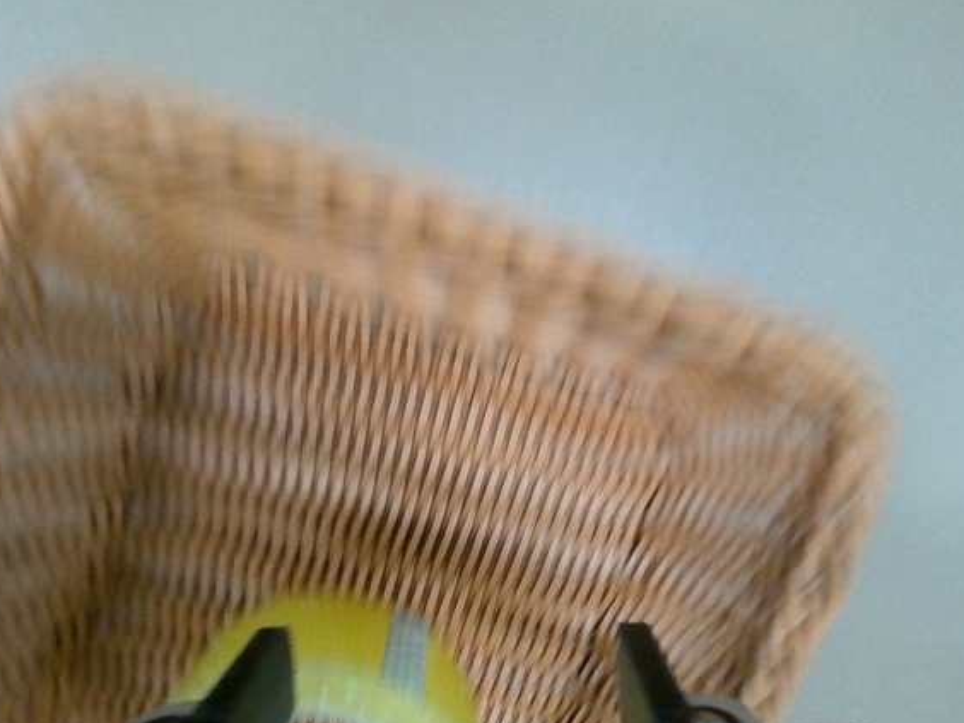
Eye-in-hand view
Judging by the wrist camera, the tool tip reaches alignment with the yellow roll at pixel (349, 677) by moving down.
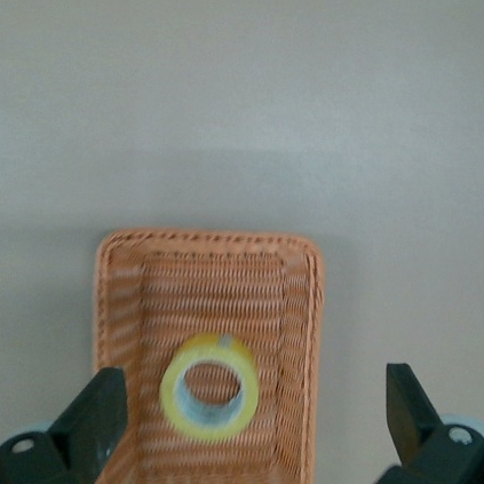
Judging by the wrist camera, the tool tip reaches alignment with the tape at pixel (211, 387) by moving down.
